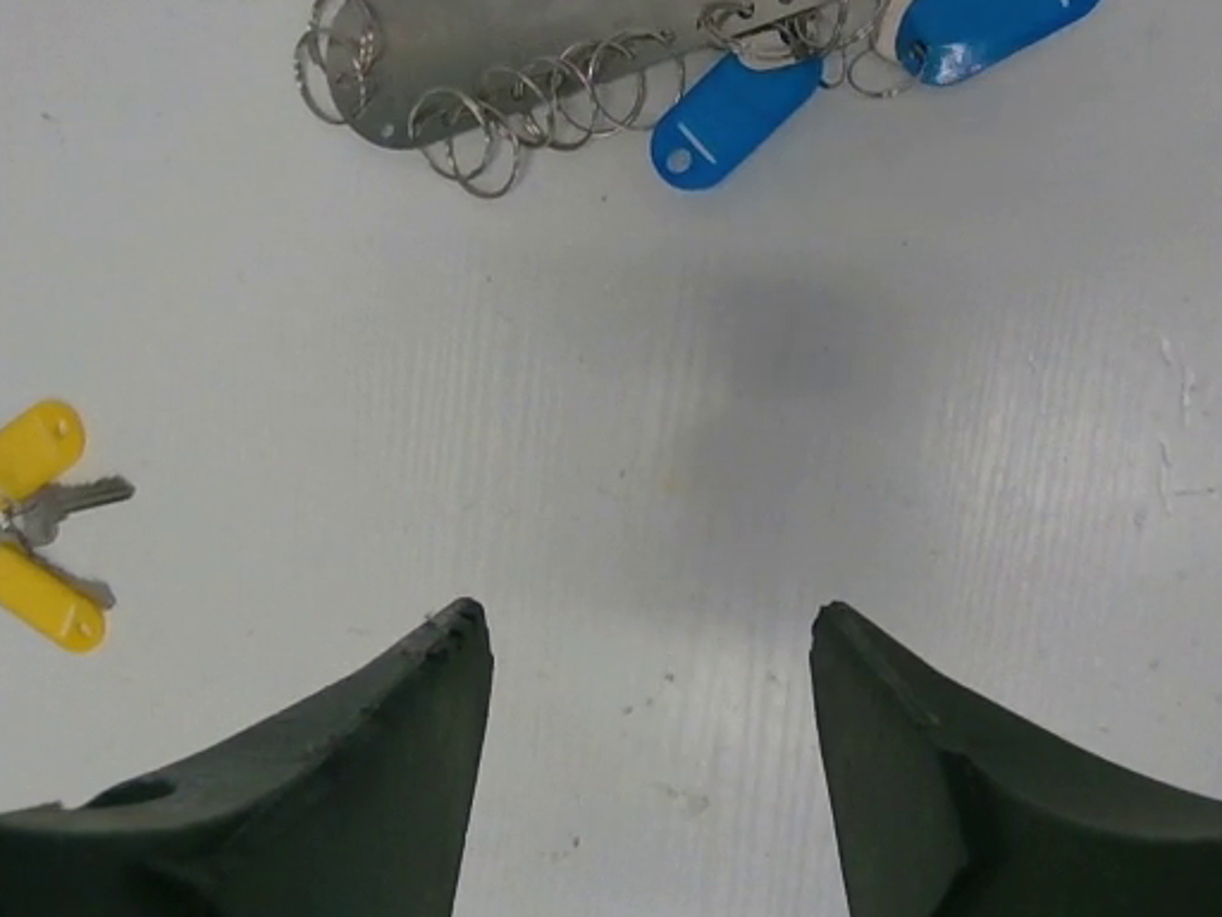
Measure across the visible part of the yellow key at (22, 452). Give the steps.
True size ≈ 2.2 cm
Opposite edges: (4, 425), (43, 482)
Apparent size = √((43 - 4)² + (482 - 425)²) = 69 px
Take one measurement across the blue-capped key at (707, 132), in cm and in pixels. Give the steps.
True size ≈ 3.7 cm
Opposite edges: (661, 177), (774, 70)
Apparent size = √((774 - 661)² + (177 - 70)²) = 156 px
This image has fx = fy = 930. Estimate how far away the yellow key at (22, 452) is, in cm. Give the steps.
Distance from the camera = focal length × true size / apparent size = 930 × 2.2 / 69 = 29.7 cm
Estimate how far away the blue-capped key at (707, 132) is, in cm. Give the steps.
Distance from the camera = focal length × true size / apparent size = 930 × 3.7 / 156 = 22.1 cm
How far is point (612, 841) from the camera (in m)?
0.281
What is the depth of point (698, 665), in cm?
26.3
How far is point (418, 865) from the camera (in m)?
0.104
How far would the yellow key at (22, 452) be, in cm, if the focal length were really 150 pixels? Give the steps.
Distance from the camera = focal length × true size / apparent size = 150 × 2.2 / 69 = 4.8 cm
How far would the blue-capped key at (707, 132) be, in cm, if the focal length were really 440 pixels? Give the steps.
Distance from the camera = focal length × true size / apparent size = 440 × 3.7 / 156 = 10.4 cm
